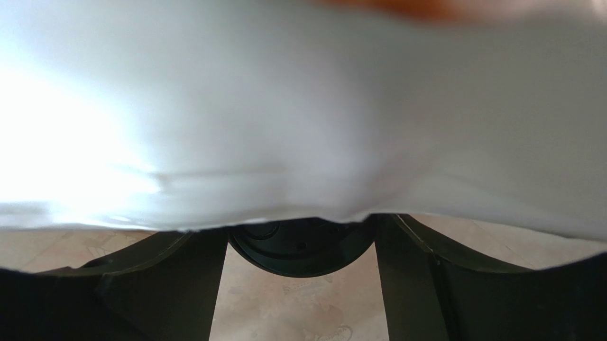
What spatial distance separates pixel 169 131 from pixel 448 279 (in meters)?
0.12

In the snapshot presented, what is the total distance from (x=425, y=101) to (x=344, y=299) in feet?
0.65

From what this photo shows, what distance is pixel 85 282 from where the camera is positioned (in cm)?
5.1

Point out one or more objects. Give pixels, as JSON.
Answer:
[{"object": "takeout coffee", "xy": [314, 249]}, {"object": "round black lid", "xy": [285, 250]}]

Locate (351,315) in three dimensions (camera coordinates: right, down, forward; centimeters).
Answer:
(4.8, 13.4, 28.0)

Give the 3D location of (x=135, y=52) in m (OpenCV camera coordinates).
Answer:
(-0.070, -0.050, 0.130)

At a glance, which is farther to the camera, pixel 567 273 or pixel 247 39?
pixel 247 39

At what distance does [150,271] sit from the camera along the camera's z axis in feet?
0.24

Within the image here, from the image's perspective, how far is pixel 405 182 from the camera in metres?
0.17

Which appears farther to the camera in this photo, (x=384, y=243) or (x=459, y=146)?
(x=459, y=146)

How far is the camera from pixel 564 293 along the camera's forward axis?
43 mm

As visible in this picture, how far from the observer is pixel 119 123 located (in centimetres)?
13.7

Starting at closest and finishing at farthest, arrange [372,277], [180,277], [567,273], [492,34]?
[567,273], [180,277], [492,34], [372,277]

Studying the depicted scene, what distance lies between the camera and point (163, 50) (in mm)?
132

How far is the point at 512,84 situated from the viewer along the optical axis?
157 mm

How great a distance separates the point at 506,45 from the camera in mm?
154

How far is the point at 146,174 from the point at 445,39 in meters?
0.16
